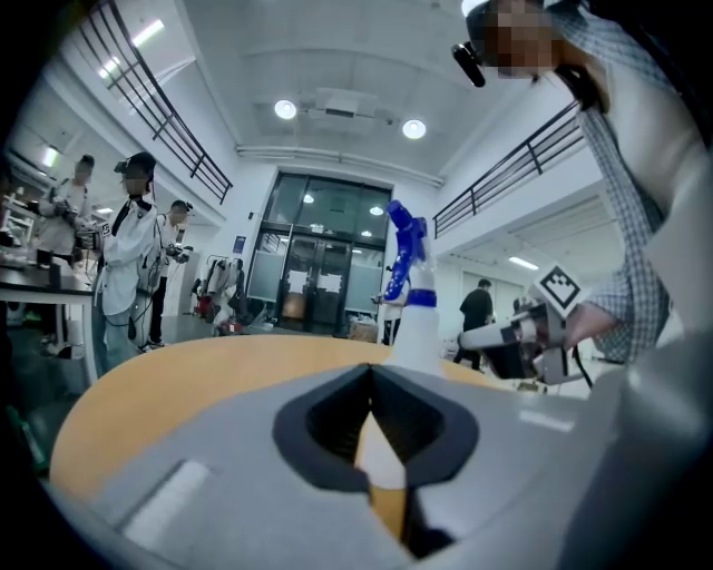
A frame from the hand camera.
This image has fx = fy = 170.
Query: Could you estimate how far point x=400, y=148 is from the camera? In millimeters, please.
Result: about 3146 millimeters
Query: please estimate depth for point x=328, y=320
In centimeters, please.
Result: about 355.4 centimeters
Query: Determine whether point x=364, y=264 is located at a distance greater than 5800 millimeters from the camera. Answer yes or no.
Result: no
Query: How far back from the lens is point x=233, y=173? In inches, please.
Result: about 115.6 inches
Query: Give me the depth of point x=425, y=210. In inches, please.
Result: about 150.9 inches
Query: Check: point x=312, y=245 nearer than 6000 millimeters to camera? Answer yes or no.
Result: yes
